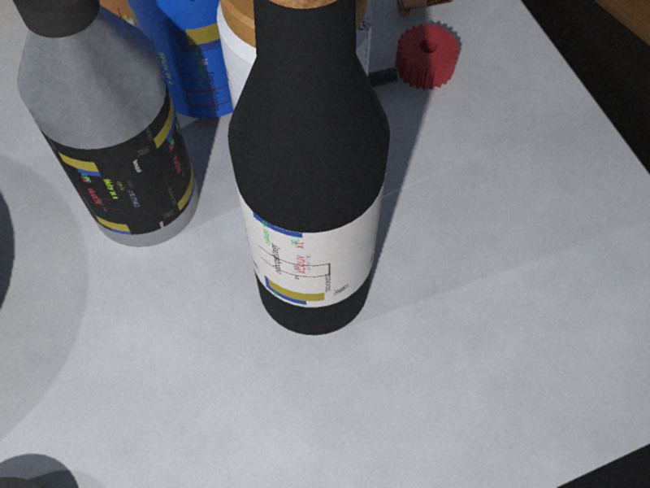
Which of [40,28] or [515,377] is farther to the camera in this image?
[515,377]

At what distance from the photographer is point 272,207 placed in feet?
0.85

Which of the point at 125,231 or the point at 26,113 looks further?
the point at 26,113

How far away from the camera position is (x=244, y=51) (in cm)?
28.9

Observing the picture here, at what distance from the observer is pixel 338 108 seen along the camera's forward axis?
0.742ft

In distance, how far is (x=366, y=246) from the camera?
1.002 feet

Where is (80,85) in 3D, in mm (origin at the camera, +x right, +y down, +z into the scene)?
(-99, -64, 286)

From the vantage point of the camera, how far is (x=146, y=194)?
0.35 meters

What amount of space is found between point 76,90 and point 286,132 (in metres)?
0.11

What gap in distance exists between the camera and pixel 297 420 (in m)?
0.35

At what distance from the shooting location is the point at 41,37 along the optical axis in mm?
277

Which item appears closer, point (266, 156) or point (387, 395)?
point (266, 156)

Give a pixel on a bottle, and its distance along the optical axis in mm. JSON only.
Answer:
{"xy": [107, 118], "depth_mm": 296}

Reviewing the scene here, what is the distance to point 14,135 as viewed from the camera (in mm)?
429

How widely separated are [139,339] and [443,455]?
0.17 m

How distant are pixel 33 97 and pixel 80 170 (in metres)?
0.04

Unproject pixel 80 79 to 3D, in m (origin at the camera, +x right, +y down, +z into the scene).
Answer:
(-0.098, -0.066, 0.285)

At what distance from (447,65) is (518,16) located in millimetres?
81
